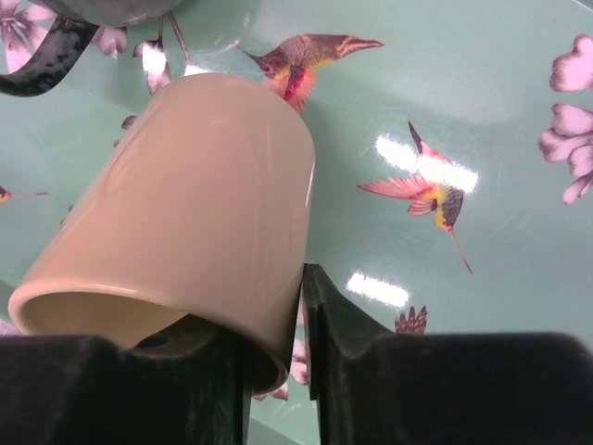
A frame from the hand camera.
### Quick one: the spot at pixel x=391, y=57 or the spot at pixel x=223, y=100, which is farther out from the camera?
spot at pixel x=391, y=57

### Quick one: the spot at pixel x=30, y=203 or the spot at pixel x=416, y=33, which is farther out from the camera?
spot at pixel x=30, y=203

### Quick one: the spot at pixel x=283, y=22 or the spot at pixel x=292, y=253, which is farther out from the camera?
spot at pixel x=283, y=22

